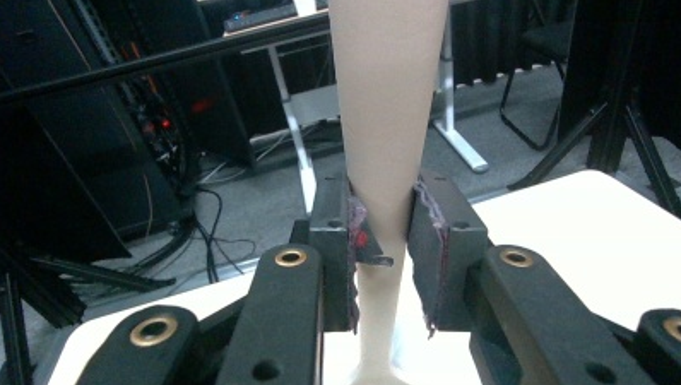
> Locate a tall white stand and estimate the distance from the camera (centimeters).
[387, 112], 8 cm
> Which one is deeper in the image, pixel [43, 91] or pixel [88, 216]?
pixel [88, 216]
